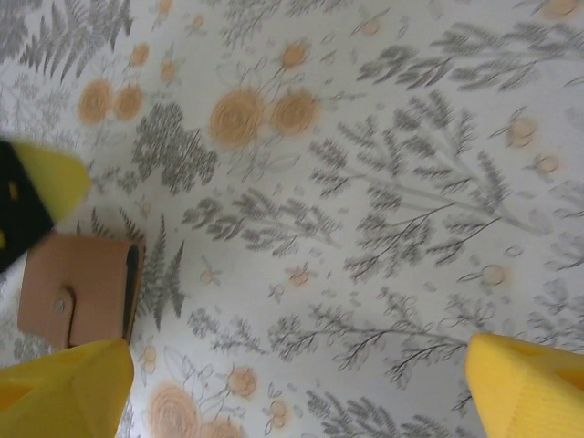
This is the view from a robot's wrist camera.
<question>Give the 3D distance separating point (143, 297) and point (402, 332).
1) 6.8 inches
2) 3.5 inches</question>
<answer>1</answer>
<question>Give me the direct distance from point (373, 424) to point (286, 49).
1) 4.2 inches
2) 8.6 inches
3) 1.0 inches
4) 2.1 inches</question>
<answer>2</answer>
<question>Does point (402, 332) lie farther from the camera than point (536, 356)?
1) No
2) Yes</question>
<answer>2</answer>
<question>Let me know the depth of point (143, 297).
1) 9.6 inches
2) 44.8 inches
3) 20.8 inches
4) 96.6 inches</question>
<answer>1</answer>
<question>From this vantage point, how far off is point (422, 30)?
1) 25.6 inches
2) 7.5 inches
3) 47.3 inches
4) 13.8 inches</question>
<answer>2</answer>
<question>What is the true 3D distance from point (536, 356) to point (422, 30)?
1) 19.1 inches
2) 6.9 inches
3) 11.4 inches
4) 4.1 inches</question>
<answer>2</answer>
